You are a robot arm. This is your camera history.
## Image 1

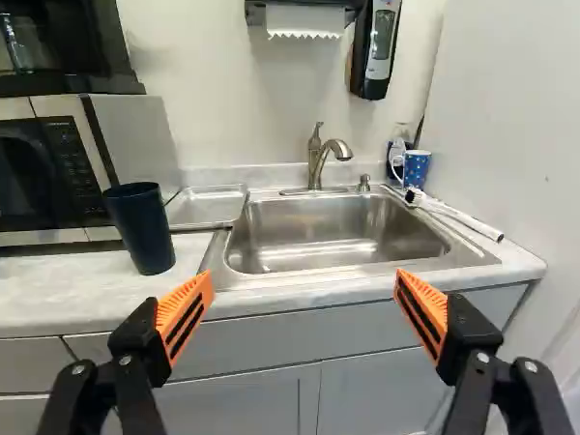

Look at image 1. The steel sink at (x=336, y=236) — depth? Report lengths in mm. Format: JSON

{"estimate_mm": 876}

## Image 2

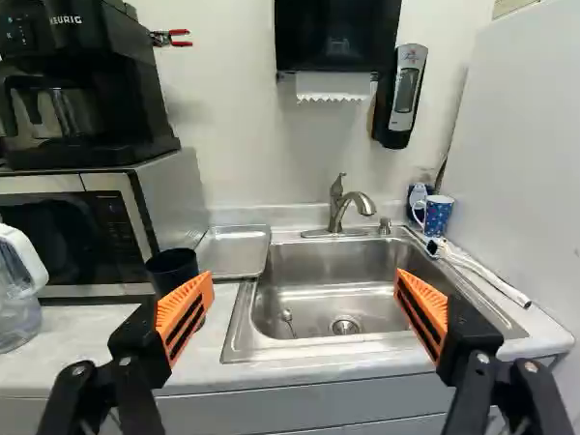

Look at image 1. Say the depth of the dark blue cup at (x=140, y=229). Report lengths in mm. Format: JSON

{"estimate_mm": 424}

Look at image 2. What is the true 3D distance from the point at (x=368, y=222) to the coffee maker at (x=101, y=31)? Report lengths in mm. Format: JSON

{"estimate_mm": 921}

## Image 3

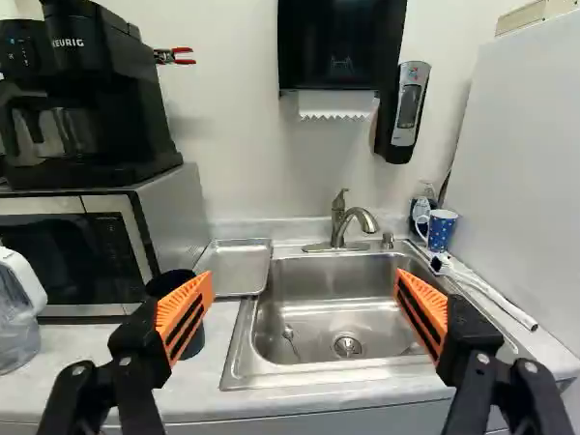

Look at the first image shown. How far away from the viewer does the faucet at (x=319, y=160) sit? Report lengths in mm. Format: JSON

{"estimate_mm": 772}

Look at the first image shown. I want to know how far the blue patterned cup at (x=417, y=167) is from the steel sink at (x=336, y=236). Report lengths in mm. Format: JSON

{"estimate_mm": 378}

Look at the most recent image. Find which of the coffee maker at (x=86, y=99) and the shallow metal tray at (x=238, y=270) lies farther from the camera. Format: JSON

{"estimate": "shallow metal tray"}

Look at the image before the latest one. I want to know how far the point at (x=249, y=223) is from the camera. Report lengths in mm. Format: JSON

{"estimate_mm": 934}

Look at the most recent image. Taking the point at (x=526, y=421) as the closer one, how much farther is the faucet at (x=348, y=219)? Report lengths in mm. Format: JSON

{"estimate_mm": 667}

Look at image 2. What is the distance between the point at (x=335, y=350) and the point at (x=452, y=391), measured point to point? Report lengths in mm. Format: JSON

{"estimate_mm": 281}

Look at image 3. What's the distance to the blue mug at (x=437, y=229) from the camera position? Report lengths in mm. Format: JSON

{"estimate_mm": 781}

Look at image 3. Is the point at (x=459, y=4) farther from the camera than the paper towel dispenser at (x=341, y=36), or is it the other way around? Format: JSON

{"estimate": "point at (x=459, y=4)"}

